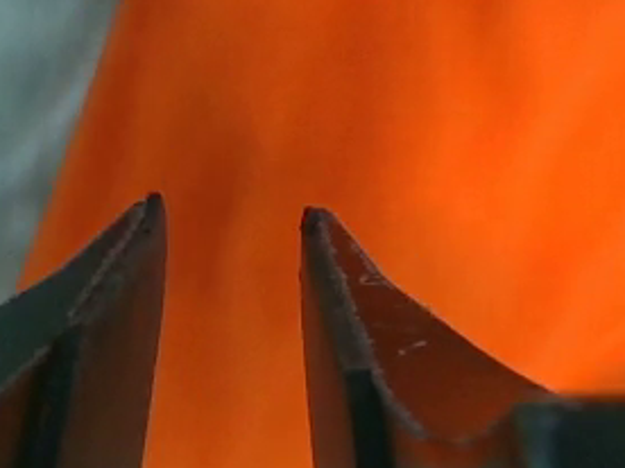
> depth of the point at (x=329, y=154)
~19.9 centimeters
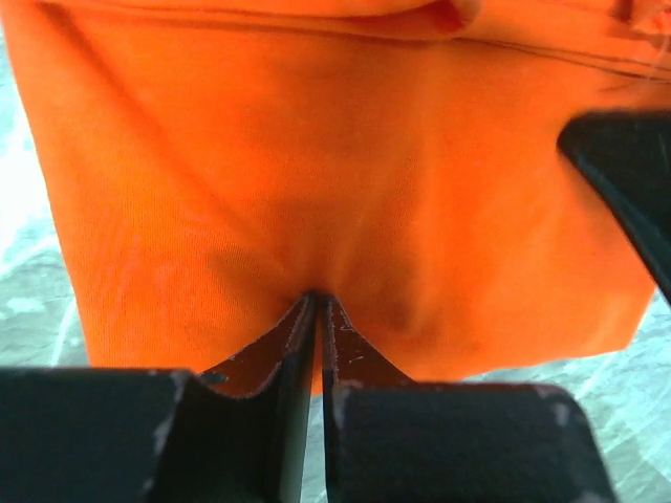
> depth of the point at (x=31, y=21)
~9.0 centimeters
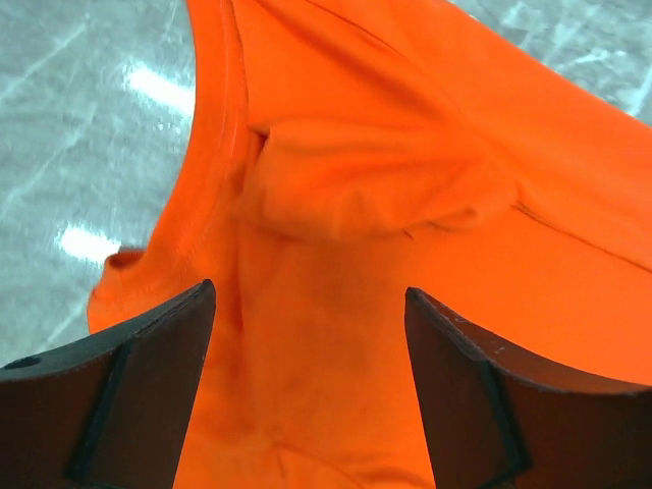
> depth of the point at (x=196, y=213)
~22.6 centimeters
